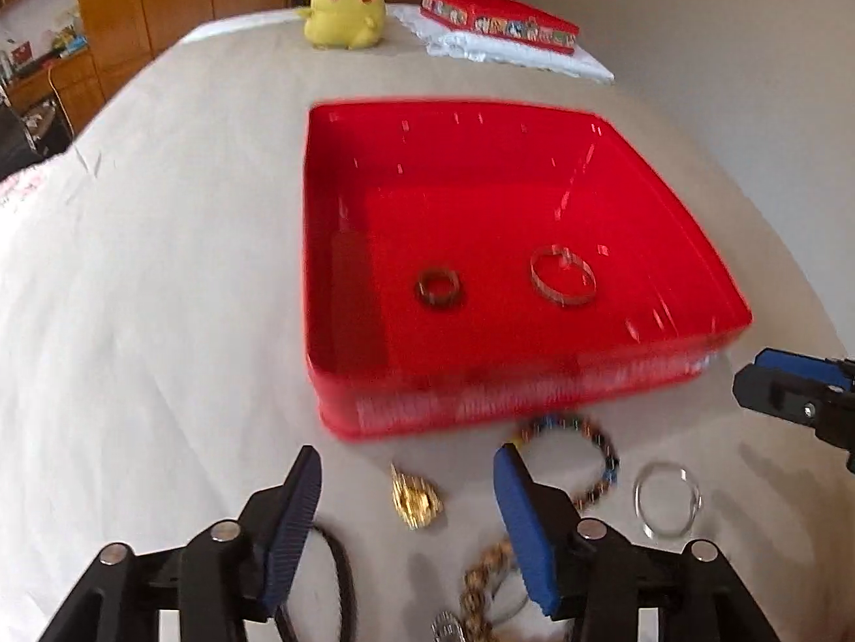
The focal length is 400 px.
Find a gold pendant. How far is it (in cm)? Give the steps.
Location: (416, 498)
Edges: (395, 509), (425, 479)
Size in the image = √((425 - 395)² + (509 - 479)²) = 42 px
Physical size ≈ 2.0 cm
Distance = focal length · physical size / size in the image = 400 · 2.0 / 42 = 19.0 cm
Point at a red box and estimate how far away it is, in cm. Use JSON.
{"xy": [466, 189], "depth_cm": 30.4}
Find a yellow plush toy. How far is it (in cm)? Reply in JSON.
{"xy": [343, 15], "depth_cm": 43.5}
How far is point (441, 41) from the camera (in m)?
0.506
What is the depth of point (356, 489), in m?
0.181
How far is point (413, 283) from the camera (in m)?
0.248
